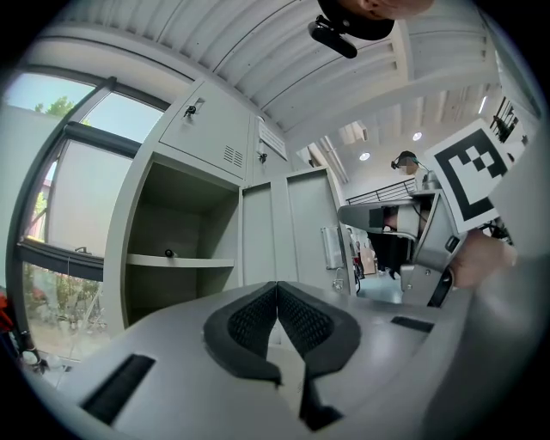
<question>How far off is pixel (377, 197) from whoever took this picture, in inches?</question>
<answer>Approx. 199.8 in</answer>
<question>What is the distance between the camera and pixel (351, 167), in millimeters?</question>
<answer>Approx. 5748 mm</answer>
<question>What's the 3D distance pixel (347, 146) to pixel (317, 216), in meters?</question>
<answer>Approx. 5.929 m</answer>
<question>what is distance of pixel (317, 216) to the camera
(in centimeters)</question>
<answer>Approx. 28.9 cm</answer>
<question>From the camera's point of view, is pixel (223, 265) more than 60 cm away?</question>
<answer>No</answer>
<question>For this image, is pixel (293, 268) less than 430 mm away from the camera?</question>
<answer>Yes</answer>
